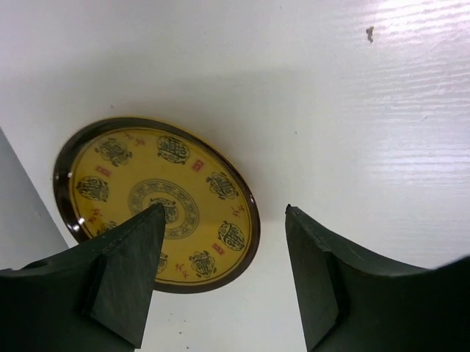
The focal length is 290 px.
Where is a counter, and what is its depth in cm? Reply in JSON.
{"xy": [352, 110], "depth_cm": 15.9}
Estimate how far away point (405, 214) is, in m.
0.185
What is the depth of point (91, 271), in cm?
7.6
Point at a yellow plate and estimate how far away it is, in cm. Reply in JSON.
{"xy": [176, 176], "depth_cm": 19.7}
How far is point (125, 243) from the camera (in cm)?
9.8
